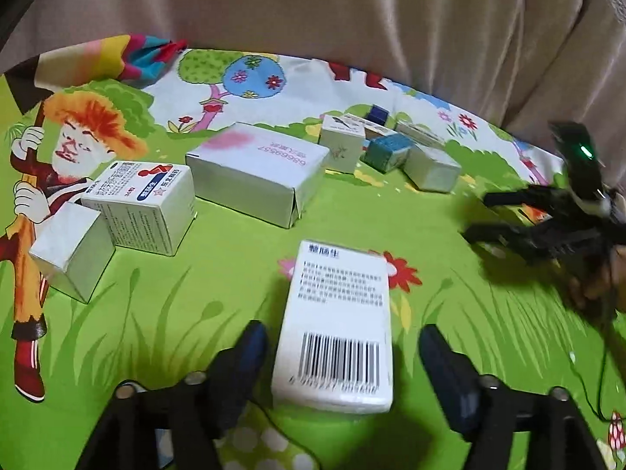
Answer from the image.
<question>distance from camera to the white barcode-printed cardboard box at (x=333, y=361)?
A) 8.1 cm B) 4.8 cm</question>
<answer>A</answer>
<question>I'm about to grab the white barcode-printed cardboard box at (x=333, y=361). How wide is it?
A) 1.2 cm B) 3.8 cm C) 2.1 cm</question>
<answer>B</answer>
